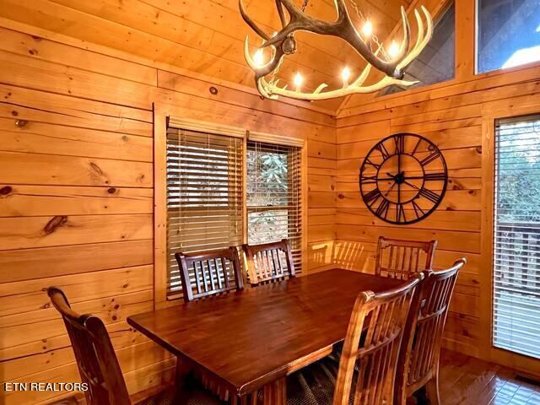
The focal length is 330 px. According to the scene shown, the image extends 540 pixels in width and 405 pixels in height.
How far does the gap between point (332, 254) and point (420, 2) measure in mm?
2642

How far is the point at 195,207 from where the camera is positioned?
262 cm

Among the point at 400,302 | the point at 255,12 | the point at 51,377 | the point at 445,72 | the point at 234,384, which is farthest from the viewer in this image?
the point at 445,72

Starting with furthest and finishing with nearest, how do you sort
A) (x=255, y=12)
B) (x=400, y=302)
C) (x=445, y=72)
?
(x=445, y=72) → (x=255, y=12) → (x=400, y=302)

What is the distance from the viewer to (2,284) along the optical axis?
179 cm

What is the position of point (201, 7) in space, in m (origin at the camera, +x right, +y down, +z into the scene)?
(-0.46, -1.31, 2.22)

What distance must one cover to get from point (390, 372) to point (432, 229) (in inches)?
77.1

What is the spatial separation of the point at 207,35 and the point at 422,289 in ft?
7.09

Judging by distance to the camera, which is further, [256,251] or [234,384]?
[256,251]

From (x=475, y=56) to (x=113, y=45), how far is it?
9.26 ft

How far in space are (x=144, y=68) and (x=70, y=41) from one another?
457mm

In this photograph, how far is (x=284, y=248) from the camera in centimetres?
246

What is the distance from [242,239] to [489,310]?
2.10 meters

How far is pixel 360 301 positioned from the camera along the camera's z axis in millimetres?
1095

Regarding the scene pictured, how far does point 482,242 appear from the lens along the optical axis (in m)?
2.72

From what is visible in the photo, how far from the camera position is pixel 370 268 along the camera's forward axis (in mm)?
3490

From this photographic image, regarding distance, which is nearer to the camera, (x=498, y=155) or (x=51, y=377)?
(x=51, y=377)

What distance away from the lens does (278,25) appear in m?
2.61

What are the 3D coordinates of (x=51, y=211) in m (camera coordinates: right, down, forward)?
(-1.28, 0.05, 1.94)

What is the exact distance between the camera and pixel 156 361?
2.38 metres

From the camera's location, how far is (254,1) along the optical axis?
2.36 metres

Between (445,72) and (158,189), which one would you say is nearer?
(158,189)

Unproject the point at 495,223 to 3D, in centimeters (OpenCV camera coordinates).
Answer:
(182, 17, 268)
